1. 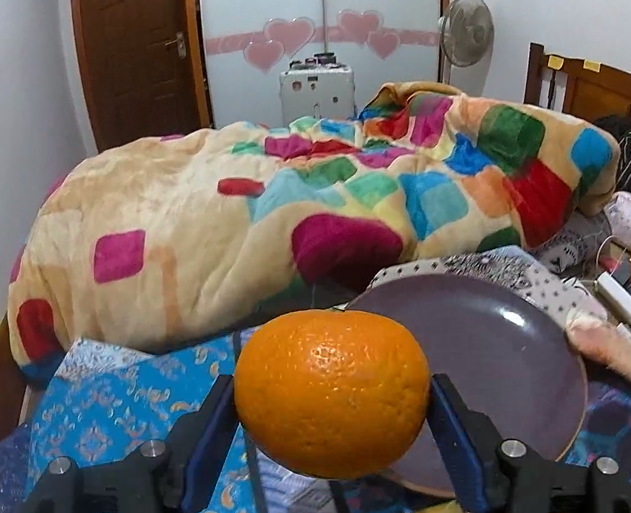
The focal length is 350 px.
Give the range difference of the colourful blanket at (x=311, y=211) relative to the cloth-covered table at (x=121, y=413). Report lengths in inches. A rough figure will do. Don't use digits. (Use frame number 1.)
Nine inches
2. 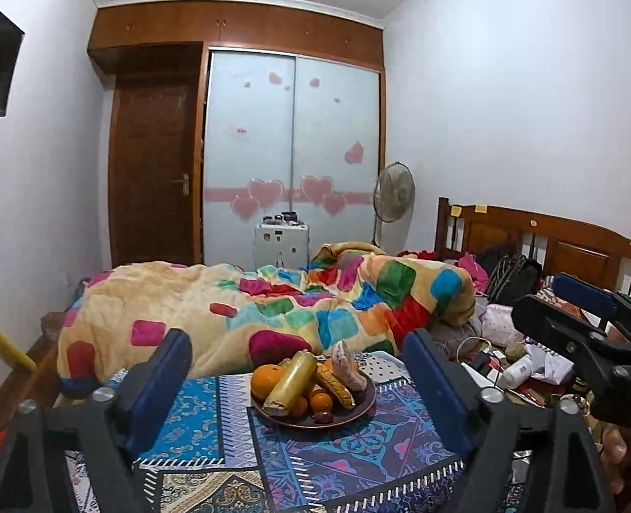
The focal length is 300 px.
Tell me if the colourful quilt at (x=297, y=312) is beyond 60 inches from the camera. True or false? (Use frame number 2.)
False
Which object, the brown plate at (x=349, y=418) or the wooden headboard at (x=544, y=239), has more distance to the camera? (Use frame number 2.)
The wooden headboard
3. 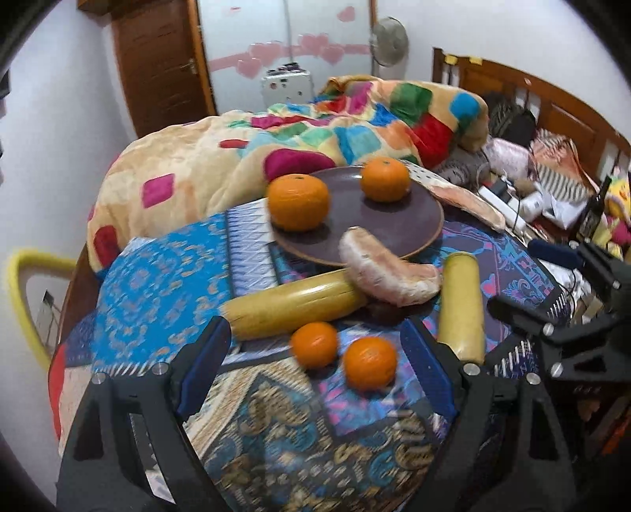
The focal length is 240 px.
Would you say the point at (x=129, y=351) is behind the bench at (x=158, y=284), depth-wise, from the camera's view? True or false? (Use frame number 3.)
False
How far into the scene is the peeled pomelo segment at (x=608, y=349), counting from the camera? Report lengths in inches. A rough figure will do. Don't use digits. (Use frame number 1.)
Seven inches
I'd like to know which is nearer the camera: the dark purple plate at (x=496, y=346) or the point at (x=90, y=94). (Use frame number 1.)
The dark purple plate at (x=496, y=346)
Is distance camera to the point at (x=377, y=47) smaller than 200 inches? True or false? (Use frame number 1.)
True
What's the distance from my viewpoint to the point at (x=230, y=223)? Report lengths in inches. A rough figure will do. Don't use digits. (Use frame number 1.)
Nineteen inches
